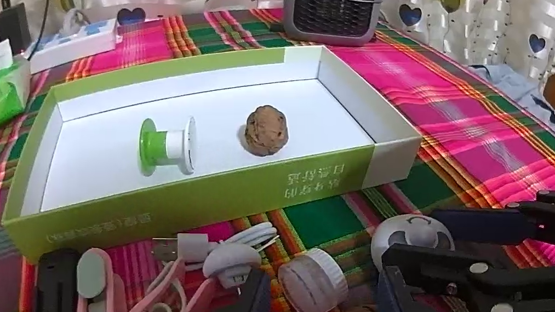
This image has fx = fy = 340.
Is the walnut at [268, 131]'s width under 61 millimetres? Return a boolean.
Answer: true
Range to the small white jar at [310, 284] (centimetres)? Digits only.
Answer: 12.8
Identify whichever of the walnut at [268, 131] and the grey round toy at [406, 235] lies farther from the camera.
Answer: walnut
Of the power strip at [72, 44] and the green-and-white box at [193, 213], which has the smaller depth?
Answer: green-and-white box
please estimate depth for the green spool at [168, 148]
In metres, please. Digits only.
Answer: 0.179
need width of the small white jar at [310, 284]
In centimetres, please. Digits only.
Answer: 2.5
